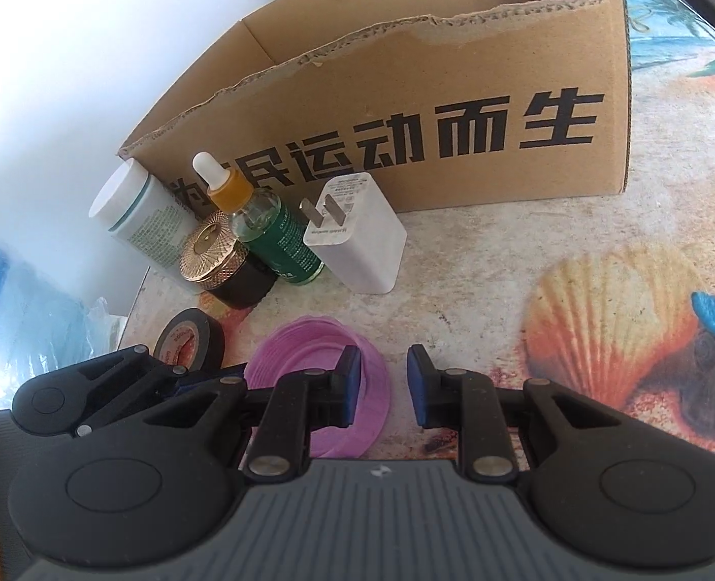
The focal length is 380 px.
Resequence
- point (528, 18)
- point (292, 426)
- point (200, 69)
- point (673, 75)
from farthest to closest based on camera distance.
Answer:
point (200, 69) > point (673, 75) > point (528, 18) > point (292, 426)

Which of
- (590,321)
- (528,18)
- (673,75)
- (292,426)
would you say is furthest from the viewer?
(673,75)

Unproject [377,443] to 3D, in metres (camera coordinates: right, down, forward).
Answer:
(0.008, 0.065, 0.153)

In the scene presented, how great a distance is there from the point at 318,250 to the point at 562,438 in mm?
138

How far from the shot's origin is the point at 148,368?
17.5 cm

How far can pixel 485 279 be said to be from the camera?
0.582 ft

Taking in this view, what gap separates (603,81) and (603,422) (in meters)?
0.122

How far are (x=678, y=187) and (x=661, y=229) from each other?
3.2cm

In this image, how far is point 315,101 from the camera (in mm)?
155

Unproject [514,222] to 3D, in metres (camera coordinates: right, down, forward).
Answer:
(0.081, -0.035, 0.184)

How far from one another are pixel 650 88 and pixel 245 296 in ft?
1.035

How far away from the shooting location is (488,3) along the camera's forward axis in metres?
0.249

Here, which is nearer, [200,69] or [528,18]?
[528,18]

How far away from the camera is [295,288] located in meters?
0.236

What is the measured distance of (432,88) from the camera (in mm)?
135

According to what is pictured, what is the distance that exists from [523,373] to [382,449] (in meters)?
0.068

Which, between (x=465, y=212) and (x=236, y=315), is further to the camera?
(x=236, y=315)

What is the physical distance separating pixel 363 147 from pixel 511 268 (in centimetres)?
9.3

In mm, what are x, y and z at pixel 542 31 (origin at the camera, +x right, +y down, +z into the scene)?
(63, -89, 97)

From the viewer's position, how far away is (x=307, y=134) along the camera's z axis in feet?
0.578

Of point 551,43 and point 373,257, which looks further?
point 373,257

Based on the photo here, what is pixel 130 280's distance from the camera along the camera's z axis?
2.724 ft

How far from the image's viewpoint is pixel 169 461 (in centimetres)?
5.6
